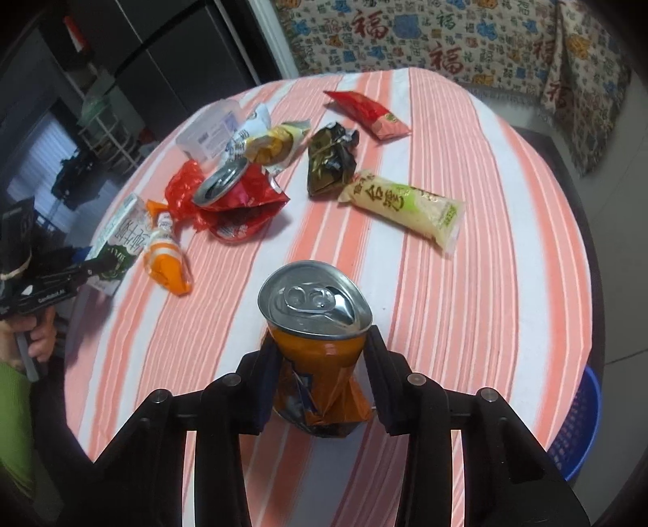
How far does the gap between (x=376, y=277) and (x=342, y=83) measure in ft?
1.016

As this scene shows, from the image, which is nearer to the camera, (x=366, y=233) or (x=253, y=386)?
(x=253, y=386)

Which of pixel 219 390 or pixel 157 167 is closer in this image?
pixel 219 390

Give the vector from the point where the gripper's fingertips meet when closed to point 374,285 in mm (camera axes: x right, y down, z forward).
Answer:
(32, -25, 28)

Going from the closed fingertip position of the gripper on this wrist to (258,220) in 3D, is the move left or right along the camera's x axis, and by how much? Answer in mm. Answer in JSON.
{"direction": "left", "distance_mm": 49}

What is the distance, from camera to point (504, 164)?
0.169 m

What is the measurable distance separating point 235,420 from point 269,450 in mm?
88

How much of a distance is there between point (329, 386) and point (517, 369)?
11.3 cm

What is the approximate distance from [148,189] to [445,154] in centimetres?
35.7

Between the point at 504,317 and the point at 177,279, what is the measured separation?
0.239m

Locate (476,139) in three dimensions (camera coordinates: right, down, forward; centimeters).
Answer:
(15.4, -12.8, 19.1)

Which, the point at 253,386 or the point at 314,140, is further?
the point at 314,140

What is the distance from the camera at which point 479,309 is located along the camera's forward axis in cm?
13.0

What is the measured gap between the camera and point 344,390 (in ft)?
0.337

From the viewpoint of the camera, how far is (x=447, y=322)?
13.3cm

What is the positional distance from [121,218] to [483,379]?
31.5 cm

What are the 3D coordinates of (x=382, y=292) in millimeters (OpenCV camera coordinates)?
(37, 16, 154)

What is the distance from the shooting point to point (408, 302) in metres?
0.146

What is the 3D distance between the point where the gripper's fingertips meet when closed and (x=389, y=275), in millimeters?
59

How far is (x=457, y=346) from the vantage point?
0.407 ft

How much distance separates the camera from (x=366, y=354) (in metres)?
0.100

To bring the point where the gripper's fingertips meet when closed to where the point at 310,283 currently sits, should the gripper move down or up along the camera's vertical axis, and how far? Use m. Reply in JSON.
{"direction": "up", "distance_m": 0.029}

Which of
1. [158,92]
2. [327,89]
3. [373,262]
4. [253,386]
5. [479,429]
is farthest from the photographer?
[158,92]

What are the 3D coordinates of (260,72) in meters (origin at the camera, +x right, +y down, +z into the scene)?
(-0.247, -0.760, 0.731)

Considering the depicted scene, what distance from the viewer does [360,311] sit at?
0.340 ft

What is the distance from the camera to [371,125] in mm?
220

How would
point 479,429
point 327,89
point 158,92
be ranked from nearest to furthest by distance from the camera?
1. point 479,429
2. point 327,89
3. point 158,92
